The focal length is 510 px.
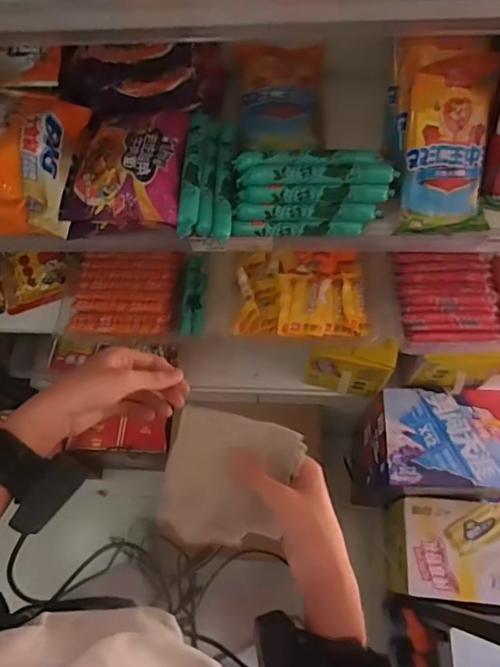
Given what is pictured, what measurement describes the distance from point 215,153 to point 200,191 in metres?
0.069

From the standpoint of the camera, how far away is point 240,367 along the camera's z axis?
1209mm

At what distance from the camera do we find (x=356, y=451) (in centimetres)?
149.4

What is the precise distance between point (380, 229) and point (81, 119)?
1.323ft

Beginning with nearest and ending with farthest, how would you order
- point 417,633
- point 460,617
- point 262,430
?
point 262,430, point 460,617, point 417,633

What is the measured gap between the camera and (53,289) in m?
0.958

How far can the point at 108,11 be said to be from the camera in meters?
0.427

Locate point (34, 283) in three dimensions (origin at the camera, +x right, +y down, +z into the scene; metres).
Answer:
(-0.408, -0.095, 0.951)

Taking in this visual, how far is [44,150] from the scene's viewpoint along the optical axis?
582 mm

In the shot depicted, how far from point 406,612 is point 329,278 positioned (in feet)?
2.756

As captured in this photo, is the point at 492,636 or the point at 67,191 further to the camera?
the point at 492,636

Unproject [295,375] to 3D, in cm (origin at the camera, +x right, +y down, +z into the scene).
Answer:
(10.8, 9.8, 120.5)

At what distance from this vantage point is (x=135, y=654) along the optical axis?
454 millimetres

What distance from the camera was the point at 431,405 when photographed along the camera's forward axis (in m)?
1.107

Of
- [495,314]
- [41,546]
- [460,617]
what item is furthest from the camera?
[41,546]

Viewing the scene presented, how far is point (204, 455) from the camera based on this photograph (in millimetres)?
504

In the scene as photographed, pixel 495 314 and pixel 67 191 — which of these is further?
pixel 495 314

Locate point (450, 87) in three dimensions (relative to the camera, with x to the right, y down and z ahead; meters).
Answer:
(0.230, -0.281, 0.574)

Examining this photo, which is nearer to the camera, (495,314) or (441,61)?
(441,61)

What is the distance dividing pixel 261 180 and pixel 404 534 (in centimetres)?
92.4

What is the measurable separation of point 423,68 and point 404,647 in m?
1.273

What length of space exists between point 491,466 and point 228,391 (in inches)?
23.65

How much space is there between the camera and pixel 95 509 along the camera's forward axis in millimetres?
1679
